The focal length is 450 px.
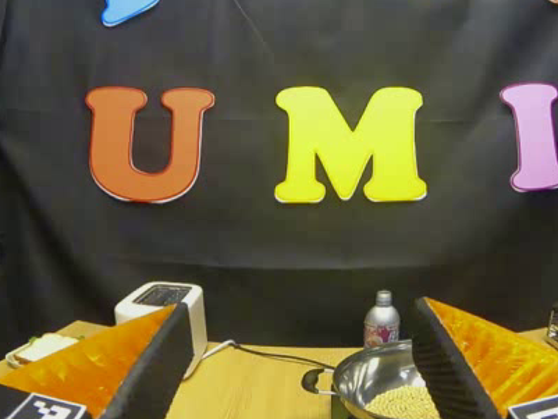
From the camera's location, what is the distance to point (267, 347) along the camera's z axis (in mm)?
867

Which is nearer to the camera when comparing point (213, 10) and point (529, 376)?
point (529, 376)

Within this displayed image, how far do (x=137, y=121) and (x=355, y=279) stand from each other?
64.2 centimetres

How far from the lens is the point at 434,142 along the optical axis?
3.191 ft

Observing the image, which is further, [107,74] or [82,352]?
[107,74]

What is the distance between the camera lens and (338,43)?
3.191 ft

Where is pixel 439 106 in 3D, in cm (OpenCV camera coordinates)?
(37.7, -26.6, 97.1)

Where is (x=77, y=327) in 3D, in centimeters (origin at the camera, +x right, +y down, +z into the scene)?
(-43.5, 31.2, 87.7)

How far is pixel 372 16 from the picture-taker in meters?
0.966

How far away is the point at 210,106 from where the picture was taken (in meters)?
0.980

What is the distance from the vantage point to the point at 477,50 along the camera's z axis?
94.4 centimetres

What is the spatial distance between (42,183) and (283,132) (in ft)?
1.969

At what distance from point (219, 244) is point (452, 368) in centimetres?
90.5

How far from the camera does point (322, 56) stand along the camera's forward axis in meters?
0.975

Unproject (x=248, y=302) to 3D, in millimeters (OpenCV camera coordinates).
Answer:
(-71, 244, 997)

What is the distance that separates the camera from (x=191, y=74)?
38.50 inches

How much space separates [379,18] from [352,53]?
0.128 metres

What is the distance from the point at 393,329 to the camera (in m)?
0.705

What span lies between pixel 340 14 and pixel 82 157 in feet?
2.412

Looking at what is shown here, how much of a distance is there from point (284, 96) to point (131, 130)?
368mm
